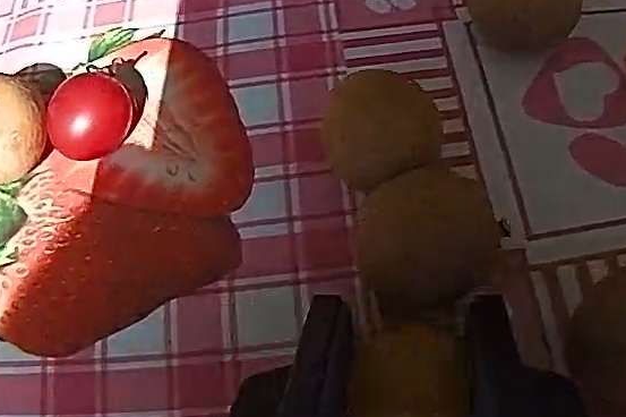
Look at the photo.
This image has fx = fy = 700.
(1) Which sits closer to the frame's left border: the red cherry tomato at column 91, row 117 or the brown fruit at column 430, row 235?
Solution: The red cherry tomato
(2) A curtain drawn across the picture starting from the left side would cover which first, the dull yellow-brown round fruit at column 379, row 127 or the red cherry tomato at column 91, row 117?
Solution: The red cherry tomato
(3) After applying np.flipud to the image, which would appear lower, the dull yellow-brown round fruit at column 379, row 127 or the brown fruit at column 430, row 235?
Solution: The dull yellow-brown round fruit
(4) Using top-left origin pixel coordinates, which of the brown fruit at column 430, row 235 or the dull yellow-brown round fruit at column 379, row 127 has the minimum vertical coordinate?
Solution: The dull yellow-brown round fruit
